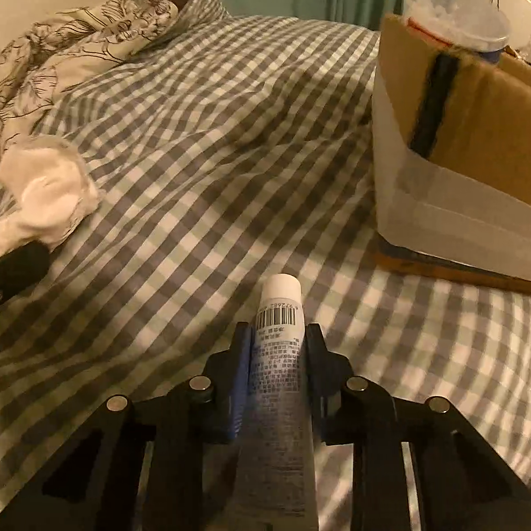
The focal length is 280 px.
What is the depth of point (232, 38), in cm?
29.0
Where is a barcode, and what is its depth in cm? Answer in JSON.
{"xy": [273, 315], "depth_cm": 11.7}
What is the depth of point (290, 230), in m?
0.17
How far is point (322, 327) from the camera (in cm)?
13.7
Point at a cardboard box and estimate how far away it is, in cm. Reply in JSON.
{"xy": [487, 178], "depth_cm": 7.5}
